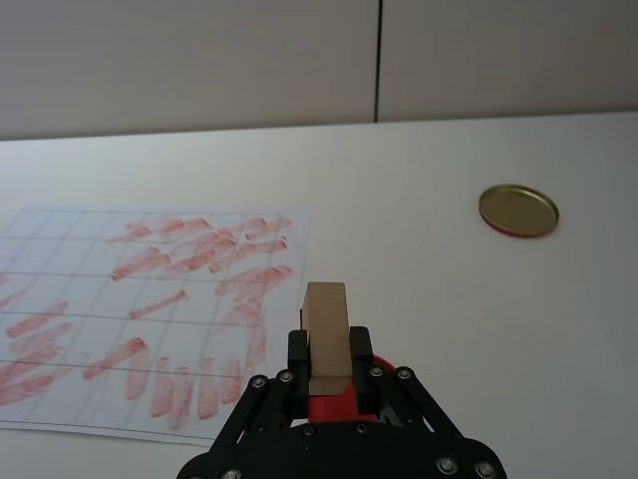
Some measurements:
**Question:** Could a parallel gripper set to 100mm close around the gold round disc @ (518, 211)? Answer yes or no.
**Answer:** yes

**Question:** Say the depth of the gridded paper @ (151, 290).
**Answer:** approximately 320mm

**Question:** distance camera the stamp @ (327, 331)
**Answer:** approximately 170mm

